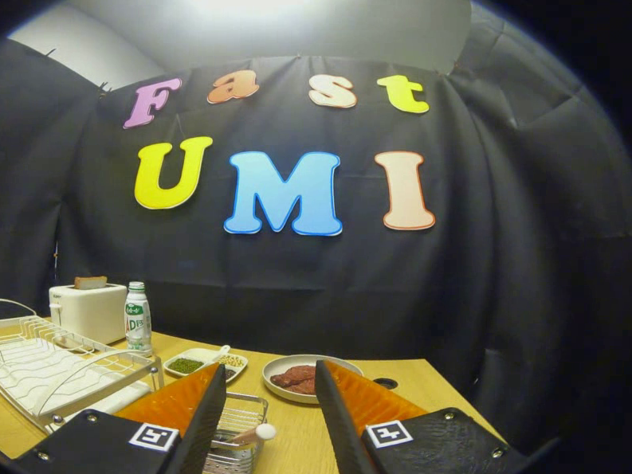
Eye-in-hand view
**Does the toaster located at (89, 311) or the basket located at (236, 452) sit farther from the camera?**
the toaster

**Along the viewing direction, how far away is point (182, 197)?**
about 762 millimetres

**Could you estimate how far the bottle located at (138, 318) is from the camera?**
about 440 millimetres

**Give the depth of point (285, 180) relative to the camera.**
about 784 millimetres

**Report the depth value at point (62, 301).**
about 336 millimetres

